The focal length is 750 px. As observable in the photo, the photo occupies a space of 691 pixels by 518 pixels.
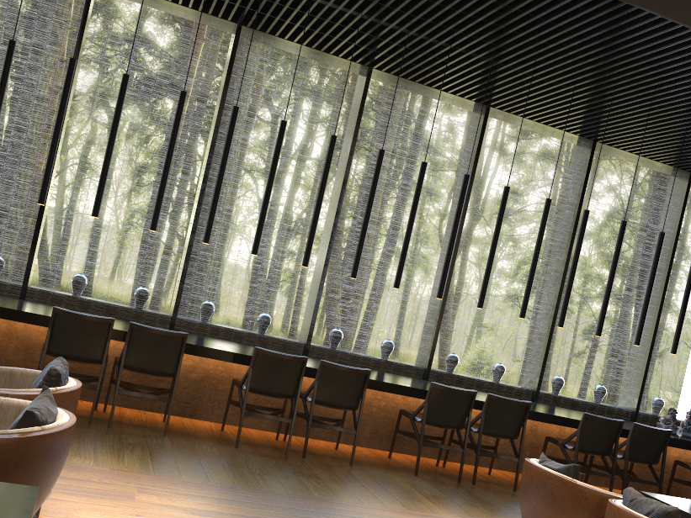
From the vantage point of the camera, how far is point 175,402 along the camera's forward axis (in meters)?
6.59

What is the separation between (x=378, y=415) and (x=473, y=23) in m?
3.69

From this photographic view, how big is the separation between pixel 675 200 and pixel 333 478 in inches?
255

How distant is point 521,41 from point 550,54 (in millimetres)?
323

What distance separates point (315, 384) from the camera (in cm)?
620

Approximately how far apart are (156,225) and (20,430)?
12.9 feet

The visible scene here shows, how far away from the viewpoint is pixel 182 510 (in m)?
4.05

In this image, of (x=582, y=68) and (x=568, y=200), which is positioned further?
(x=568, y=200)

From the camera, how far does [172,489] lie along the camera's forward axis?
4.40 m

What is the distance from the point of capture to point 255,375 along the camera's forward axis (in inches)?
239

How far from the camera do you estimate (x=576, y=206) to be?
30.5 ft

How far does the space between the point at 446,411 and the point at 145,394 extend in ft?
8.62

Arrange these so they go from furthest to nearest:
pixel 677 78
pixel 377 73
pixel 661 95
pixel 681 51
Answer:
pixel 377 73
pixel 661 95
pixel 677 78
pixel 681 51

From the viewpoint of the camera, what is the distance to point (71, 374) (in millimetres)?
5941

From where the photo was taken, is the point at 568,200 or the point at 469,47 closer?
the point at 469,47

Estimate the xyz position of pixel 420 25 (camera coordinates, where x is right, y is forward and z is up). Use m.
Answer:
(0.67, 6.90, 2.10)

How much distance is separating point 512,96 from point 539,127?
998 millimetres

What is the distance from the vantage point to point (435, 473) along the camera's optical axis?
22.0ft

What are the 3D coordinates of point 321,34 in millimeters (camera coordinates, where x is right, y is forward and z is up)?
(-246, 7804, 2305)

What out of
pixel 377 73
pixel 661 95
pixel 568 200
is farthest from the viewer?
pixel 568 200

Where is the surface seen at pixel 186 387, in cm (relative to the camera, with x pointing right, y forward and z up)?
(-144, 662, -116)

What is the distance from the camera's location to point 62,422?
297 centimetres
